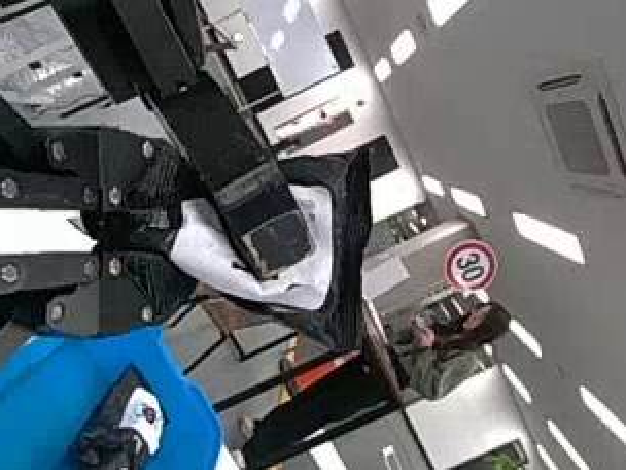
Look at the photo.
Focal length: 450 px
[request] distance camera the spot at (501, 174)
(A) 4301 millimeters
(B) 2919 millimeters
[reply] (A) 4301 millimeters
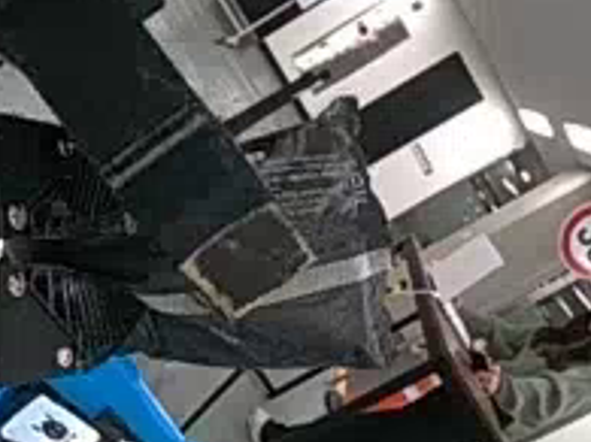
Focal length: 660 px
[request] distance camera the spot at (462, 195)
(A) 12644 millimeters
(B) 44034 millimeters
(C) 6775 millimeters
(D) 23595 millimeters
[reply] (C) 6775 millimeters
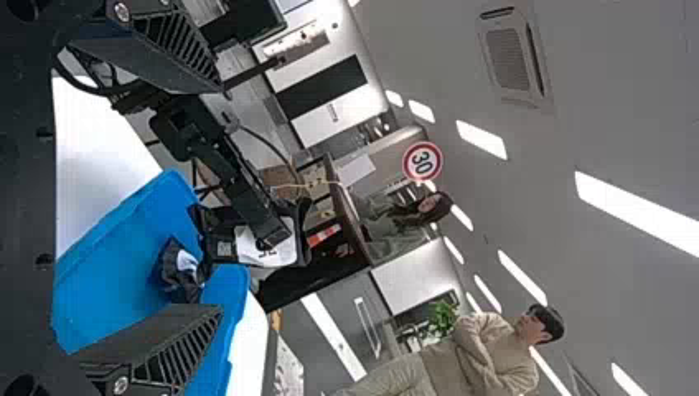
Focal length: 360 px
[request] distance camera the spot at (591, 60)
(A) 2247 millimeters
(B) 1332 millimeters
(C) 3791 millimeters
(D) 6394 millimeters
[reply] (A) 2247 millimeters
